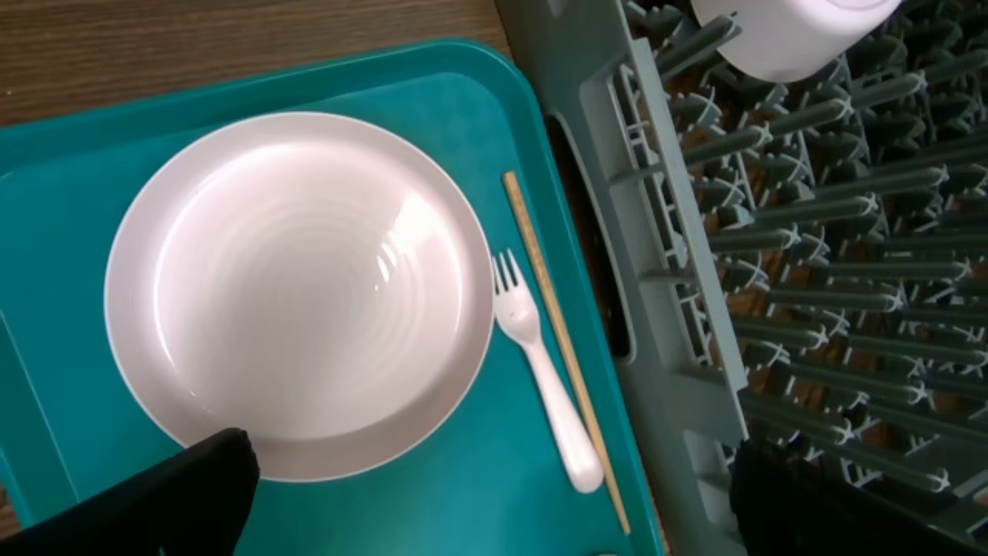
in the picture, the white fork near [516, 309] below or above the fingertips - above
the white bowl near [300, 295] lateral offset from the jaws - left by 10 cm
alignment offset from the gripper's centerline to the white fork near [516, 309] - right by 1 cm / down by 7 cm
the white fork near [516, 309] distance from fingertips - 20 cm
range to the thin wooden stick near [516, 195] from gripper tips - 21 cm
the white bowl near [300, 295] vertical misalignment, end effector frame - down by 5 cm
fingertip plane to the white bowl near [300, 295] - 16 cm
